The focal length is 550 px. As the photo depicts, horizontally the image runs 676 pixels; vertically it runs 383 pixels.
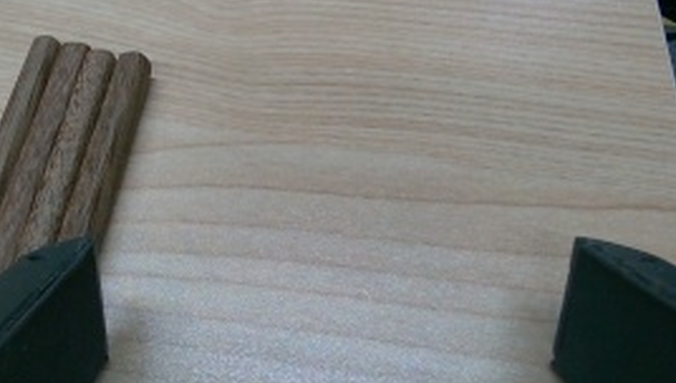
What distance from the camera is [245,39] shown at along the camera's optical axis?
13.9 cm

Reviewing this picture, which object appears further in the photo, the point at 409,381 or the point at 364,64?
the point at 364,64

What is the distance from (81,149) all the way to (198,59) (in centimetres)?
4.0

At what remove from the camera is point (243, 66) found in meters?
0.13

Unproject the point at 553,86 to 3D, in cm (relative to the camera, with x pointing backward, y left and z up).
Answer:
(-13.8, -5.1, 2.5)

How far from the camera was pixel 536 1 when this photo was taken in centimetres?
15.4

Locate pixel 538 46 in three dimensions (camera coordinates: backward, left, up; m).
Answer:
(-0.145, -0.049, 0.036)

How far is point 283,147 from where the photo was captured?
0.402ft

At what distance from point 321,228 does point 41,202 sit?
56mm

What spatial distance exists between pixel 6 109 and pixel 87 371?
69mm

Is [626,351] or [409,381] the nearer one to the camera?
[626,351]

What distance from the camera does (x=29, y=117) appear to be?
0.11 metres

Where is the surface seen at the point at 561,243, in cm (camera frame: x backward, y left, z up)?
(-11.5, -4.5, -1.1)

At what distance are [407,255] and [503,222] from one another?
0.072 feet

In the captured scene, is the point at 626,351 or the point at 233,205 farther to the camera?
the point at 233,205

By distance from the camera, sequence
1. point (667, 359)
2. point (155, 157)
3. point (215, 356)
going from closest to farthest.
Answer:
point (667, 359) → point (215, 356) → point (155, 157)

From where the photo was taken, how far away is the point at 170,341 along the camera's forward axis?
0.10 meters

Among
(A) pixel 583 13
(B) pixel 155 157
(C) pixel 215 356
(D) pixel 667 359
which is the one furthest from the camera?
(A) pixel 583 13

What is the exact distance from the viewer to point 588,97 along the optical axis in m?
0.14

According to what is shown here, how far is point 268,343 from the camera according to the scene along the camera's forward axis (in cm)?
9.9

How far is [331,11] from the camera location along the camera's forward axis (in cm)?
14.7

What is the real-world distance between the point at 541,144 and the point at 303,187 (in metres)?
0.06

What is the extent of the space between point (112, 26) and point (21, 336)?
10.1cm
